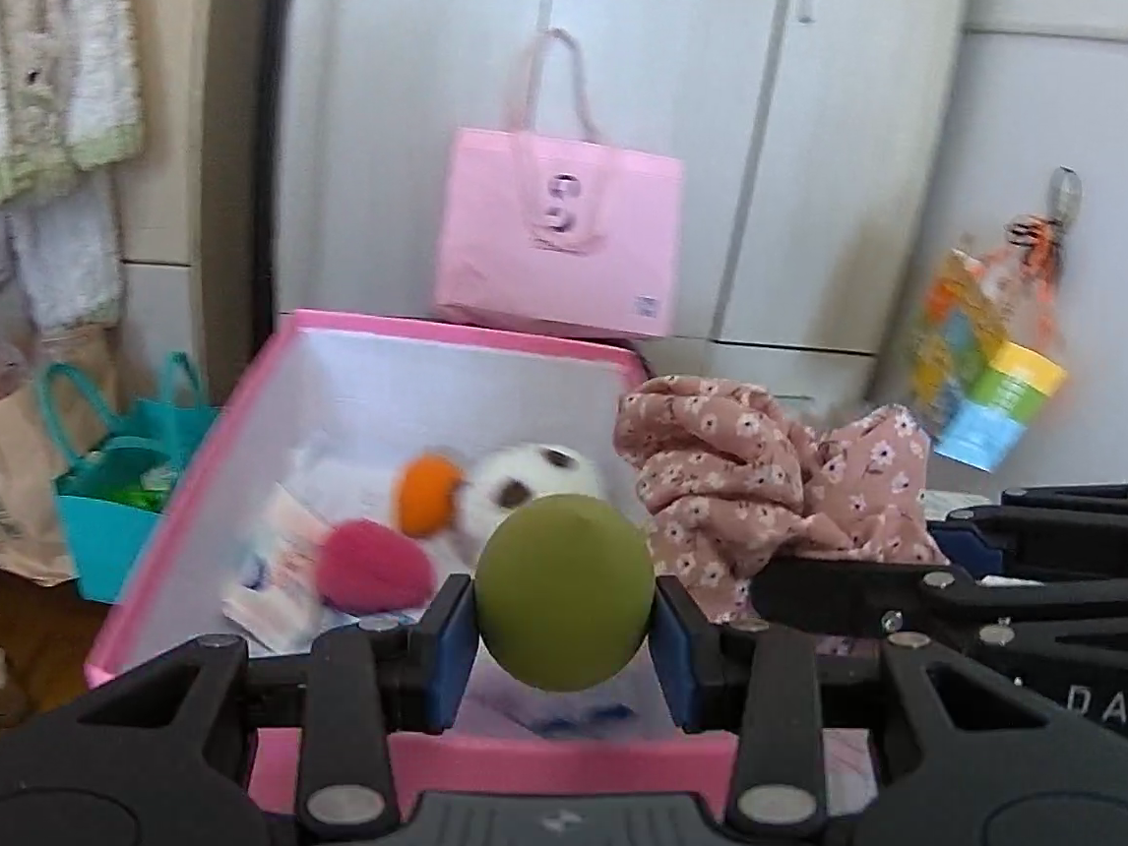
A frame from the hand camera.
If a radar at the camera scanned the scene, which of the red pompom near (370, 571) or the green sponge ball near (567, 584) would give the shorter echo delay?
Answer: the green sponge ball
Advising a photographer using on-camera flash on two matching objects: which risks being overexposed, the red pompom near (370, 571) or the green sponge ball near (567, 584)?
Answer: the green sponge ball
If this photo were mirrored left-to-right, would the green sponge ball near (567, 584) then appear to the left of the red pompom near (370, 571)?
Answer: yes
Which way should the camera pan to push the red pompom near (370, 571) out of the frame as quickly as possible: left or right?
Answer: right
